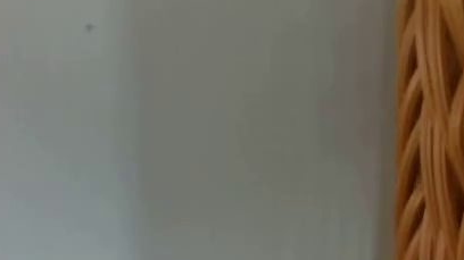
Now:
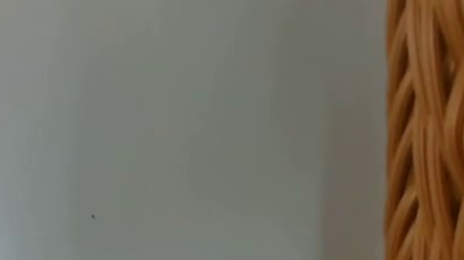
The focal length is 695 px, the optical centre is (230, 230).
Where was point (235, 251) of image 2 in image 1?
[293, 80]
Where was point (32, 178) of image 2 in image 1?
out of view
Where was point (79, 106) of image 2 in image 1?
out of view
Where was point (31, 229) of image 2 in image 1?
[11, 57]
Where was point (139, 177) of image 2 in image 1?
out of view
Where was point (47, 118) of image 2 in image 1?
out of view
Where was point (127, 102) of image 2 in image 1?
out of view
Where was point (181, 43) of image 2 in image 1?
out of view
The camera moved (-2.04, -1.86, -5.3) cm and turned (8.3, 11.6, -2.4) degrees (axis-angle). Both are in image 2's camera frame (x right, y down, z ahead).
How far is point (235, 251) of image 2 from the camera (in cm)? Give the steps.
Same point in image 1: (293, 80)
Lens distortion: small
With the camera's turn undone = (293, 80) rotated by (-8.3, -11.6, 2.4) degrees = (156, 183)
Parallax in x = 156 - 235 = -79 px
Pixels from centre = 156 - 230 = -74 px
Depth = (focal length · move right - pixels from centre · move ahead) / parallax = (695 · (-2.04) - (-74) · (-5.3)) / (-79) = (-1417.8 - 392.2) / (-79) = -1810 / (-79) = 22.9 cm
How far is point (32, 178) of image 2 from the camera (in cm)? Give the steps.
Same point in image 1: out of view, so can't triangulate
Depth ≈ 19.6 cm
